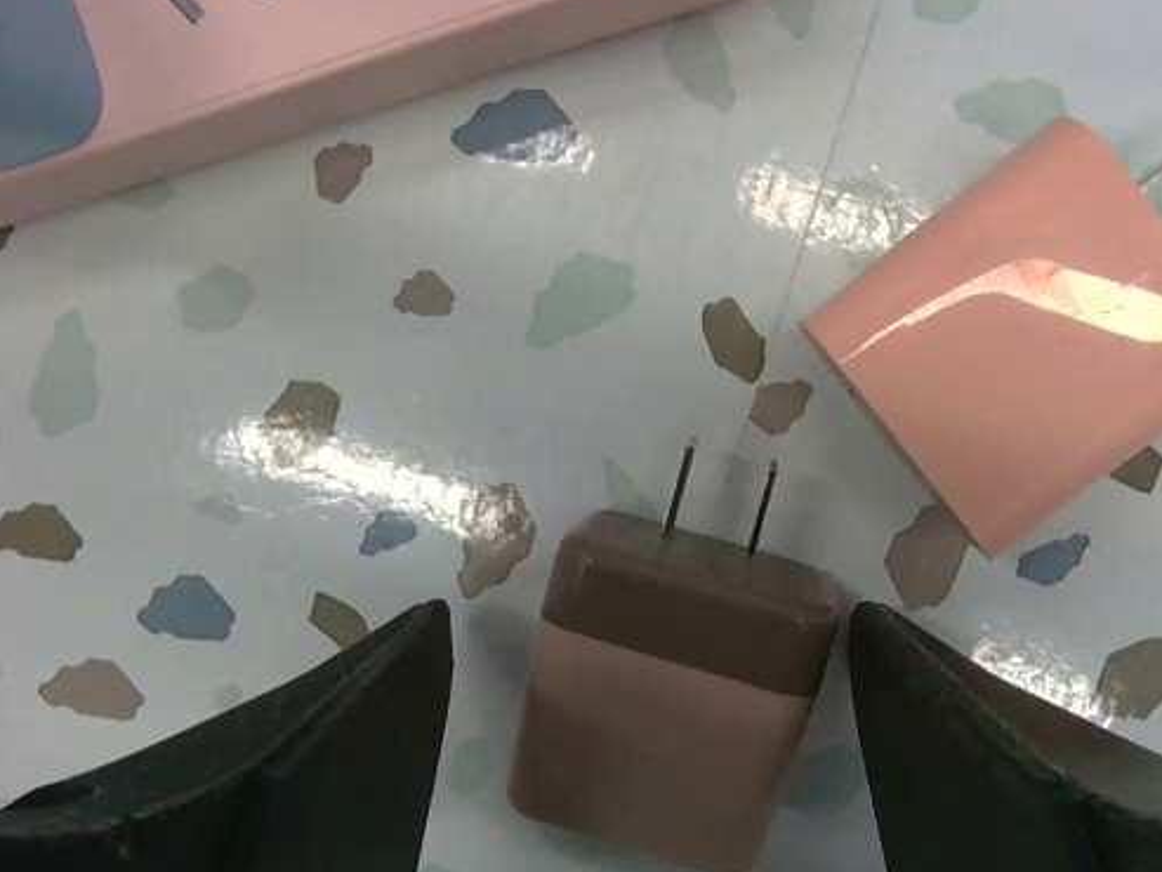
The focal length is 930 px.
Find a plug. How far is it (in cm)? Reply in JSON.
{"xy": [1040, 331], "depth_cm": 11.5}
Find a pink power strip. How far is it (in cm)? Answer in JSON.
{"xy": [291, 36], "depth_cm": 12.1}
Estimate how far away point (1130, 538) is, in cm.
14.4
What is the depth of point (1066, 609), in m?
0.15
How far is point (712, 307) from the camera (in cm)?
14.7
